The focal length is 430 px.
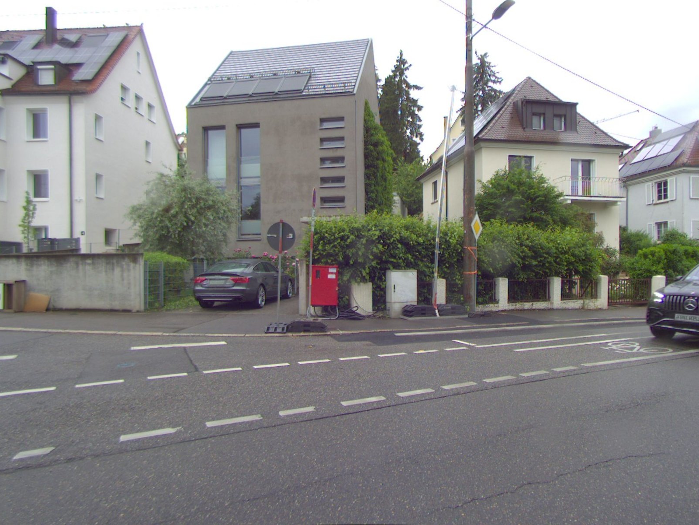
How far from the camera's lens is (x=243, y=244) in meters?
19.3

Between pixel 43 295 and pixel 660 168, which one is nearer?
pixel 43 295

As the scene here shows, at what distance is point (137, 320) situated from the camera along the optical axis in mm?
9801

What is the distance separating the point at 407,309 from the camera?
36.3 feet

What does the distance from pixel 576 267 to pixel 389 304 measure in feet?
26.5

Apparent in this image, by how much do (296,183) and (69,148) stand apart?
12605 millimetres

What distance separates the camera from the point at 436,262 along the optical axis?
41.8 ft

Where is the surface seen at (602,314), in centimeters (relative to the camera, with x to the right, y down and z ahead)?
(740, 147, 1227)

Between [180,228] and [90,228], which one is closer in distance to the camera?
[180,228]

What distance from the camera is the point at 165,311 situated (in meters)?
11.4

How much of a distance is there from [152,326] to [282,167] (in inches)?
446

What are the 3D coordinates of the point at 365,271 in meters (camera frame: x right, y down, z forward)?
(0.46, 0.24, 11.83)

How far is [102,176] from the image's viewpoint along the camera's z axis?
24013 millimetres

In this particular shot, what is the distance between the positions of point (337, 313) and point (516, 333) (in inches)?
168

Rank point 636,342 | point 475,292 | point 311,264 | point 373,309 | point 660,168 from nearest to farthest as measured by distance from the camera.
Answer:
point 636,342 → point 311,264 → point 373,309 → point 475,292 → point 660,168

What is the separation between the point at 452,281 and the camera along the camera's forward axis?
1288cm

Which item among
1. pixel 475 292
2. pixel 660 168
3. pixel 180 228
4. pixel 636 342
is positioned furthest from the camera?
pixel 660 168

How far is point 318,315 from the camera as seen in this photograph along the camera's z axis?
363 inches

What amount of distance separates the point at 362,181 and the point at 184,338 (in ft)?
46.4

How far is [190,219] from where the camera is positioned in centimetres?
1540

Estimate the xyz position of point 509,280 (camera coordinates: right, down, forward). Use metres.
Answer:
(5.44, 0.59, 14.43)

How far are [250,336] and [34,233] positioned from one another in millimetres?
20917

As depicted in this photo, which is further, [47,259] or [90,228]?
[90,228]
